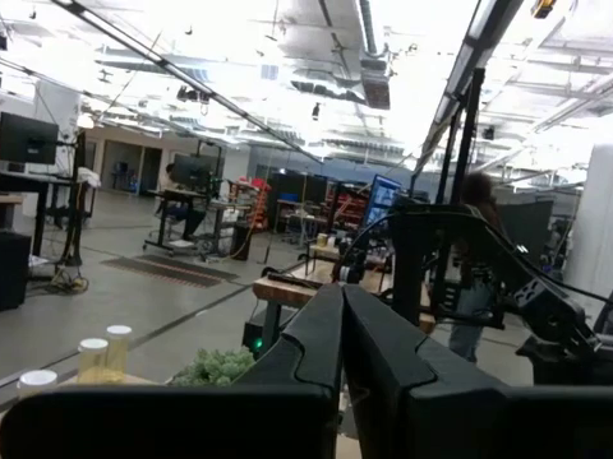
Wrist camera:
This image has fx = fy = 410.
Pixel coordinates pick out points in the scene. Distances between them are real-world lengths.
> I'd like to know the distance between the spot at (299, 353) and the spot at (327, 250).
212 cm.
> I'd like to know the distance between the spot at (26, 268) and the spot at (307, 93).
370 cm.
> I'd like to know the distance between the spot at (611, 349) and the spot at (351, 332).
61 cm.
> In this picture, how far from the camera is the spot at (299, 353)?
7 cm.
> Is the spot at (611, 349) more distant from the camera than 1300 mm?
No.
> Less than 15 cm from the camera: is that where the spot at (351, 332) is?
Yes.
